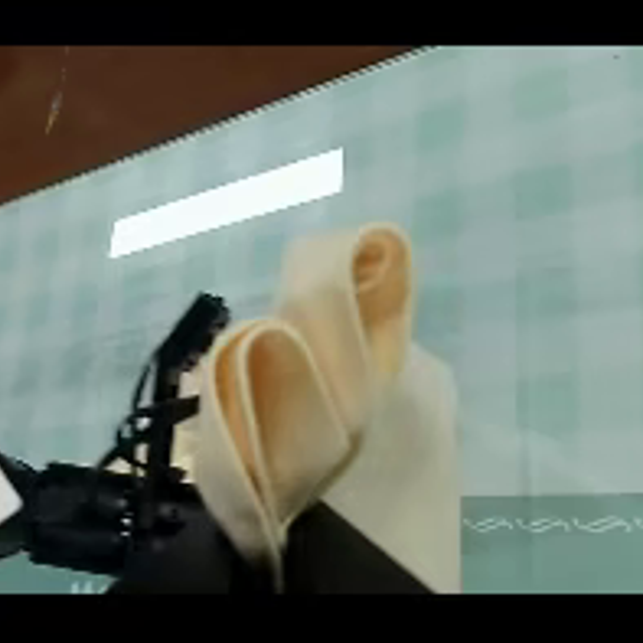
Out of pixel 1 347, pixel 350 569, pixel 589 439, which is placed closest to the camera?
pixel 350 569

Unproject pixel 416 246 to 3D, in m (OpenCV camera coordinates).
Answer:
(0.071, -0.057, 0.582)

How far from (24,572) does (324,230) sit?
1.407ft

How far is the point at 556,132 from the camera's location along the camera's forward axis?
554 mm

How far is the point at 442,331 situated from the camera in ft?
1.796

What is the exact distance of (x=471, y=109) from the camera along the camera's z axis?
1.961ft

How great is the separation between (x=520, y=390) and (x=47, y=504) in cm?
31.0

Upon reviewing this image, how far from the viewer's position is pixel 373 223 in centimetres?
60.8

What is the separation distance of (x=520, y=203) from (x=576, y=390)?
14.3cm

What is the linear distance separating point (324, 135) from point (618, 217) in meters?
0.265

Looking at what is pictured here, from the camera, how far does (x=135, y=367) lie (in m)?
0.698

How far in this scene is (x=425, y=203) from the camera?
1.933ft

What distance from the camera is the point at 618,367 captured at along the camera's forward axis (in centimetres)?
47.7

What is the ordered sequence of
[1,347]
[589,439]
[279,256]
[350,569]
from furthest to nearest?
[1,347]
[279,256]
[589,439]
[350,569]

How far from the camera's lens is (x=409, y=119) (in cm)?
62.6

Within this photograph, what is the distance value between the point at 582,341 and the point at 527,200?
113 mm

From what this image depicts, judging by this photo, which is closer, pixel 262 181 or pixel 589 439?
pixel 589 439

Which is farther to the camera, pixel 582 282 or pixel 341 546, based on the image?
pixel 582 282

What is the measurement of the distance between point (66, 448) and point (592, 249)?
501 mm

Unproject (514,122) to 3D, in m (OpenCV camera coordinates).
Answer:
(0.140, -0.146, 0.574)

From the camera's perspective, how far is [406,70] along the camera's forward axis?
2.119 feet

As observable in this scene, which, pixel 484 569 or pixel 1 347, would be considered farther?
pixel 1 347

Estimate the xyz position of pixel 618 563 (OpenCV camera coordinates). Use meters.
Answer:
(0.169, 0.138, 0.438)
